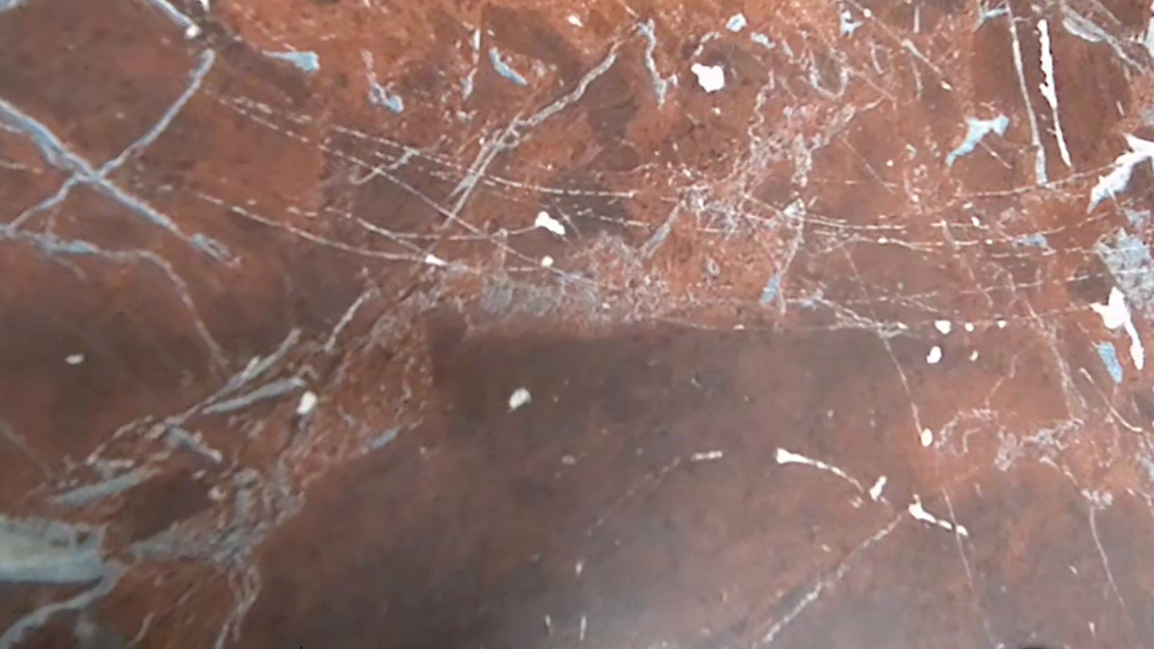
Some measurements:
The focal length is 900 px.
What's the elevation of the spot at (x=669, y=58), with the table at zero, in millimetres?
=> 0
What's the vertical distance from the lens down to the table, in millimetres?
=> 127
